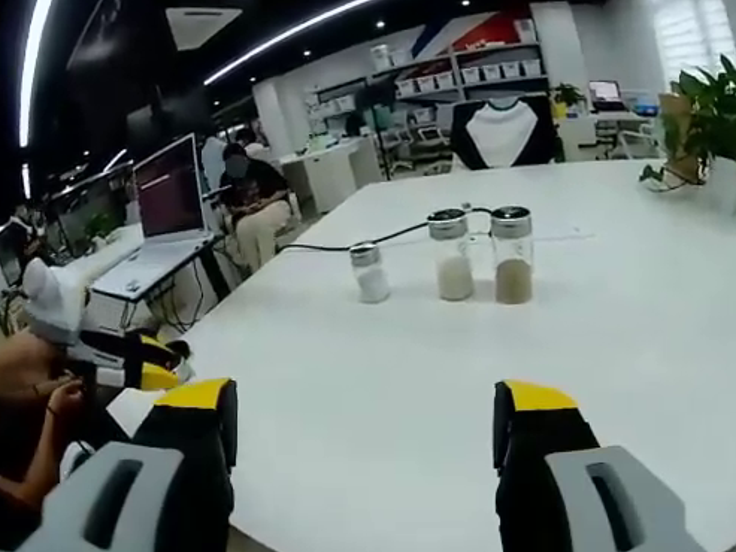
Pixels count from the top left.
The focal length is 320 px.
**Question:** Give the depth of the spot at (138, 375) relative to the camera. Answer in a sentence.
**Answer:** The camera is separated from the spot at (138, 375) by 0.247 metres.

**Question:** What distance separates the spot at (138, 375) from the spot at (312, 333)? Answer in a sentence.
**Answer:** The real-world distance between the spot at (138, 375) and the spot at (312, 333) is approximately 0.267 metres.

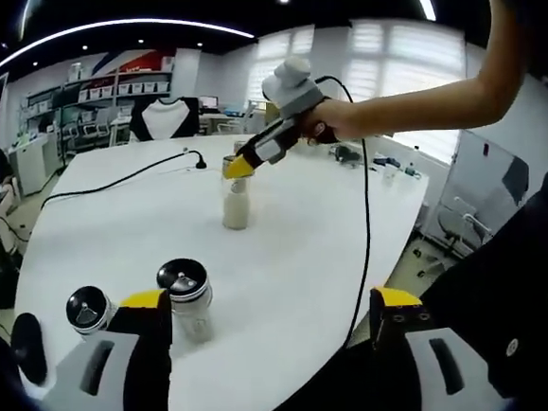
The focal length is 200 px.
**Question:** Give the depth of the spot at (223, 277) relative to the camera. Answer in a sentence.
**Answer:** The camera is separated from the spot at (223, 277) by 0.251 metres.

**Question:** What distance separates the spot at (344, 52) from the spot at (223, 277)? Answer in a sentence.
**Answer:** The real-world distance between the spot at (344, 52) and the spot at (223, 277) is approximately 3.176 metres.

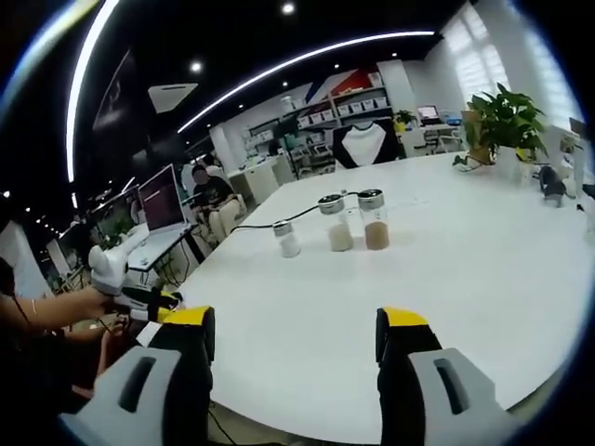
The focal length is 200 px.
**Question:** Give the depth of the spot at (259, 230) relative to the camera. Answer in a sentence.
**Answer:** The camera is separated from the spot at (259, 230) by 0.716 metres.

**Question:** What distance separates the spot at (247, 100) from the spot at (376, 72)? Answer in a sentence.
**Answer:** The real-world distance between the spot at (247, 100) and the spot at (376, 72) is approximately 3.686 metres.

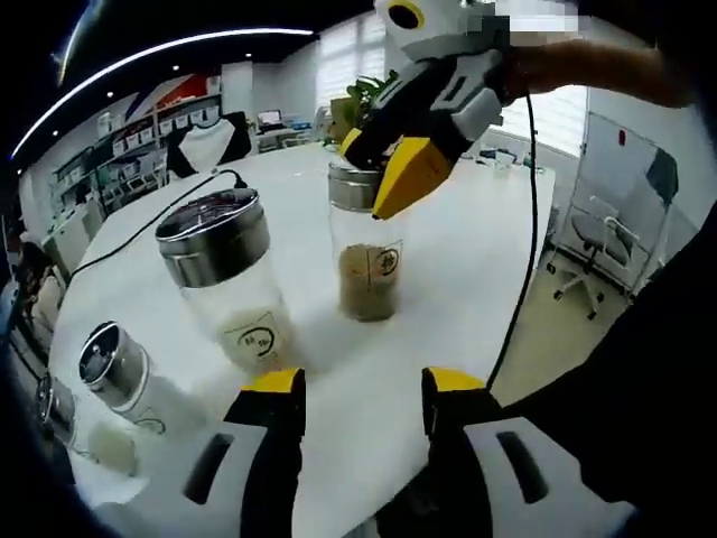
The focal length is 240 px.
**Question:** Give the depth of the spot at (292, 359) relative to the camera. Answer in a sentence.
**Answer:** The camera is separated from the spot at (292, 359) by 0.161 metres.

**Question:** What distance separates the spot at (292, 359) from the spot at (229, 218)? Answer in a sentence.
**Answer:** The real-world distance between the spot at (292, 359) and the spot at (229, 218) is approximately 0.122 metres.

